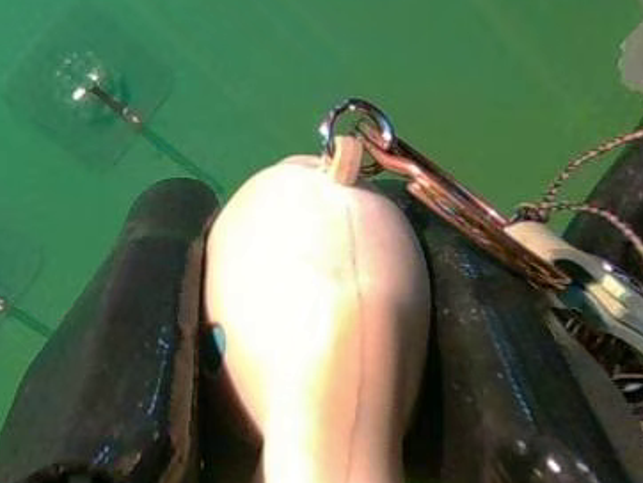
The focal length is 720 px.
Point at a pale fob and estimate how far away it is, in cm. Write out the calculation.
Pixel: (317, 276)
Endpoints: (222, 356), (423, 356)
Size in pixels = 423 - 222 = 201 px
True size: about 1.9 cm
Depth = focal length * true size / size in pixels = 720 * 1.9 / 201 = 6.8 cm
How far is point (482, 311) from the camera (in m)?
0.07
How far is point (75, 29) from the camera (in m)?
0.30
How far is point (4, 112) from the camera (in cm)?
29.3
